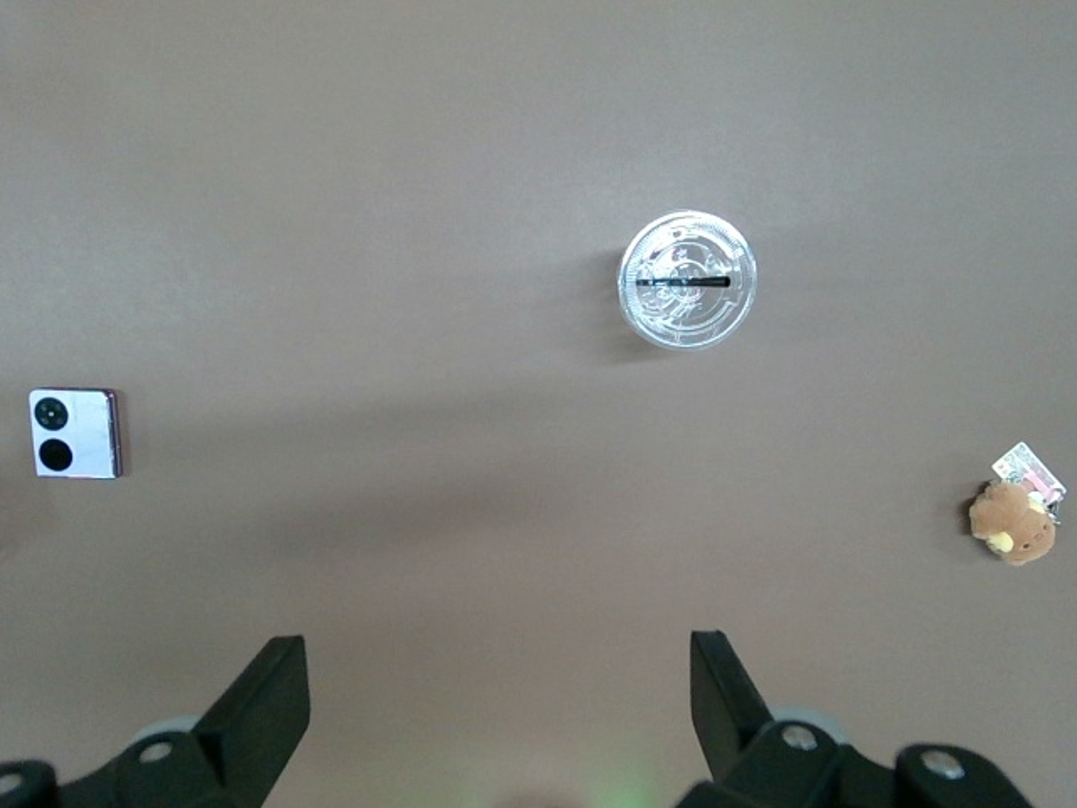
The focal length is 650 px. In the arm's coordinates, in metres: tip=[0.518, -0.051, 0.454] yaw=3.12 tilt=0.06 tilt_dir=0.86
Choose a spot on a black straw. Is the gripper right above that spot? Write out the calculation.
Black straw: pixel (685, 281)
Spot straight below the gripper: (543, 393)
Error right in the image ~ 0.103 m
Error up in the image ~ 0.097 m
Image right, in the arm's axes = (cos(yaw), sin(yaw)) = (cos(3.12), sin(3.12)) = (-1.000, 0.022)
Image up, in the arm's axes = (-sin(yaw), cos(yaw)) = (-0.022, -1.000)
Move = error right * image right + error up * image up = 0.103 * (-1.000, 0.022) + 0.097 * (-0.022, -1.000) = (-0.105, -0.095) m
New position = tip + move = (0.518, -0.051) + (-0.105, -0.095) = (0.413, -0.146) m
Distance to move = sqrt((-0.105)**2 + (-0.095)**2) = 0.142 m
Lined up (within 0.02 m)? 0.142 >= 0.02, so no
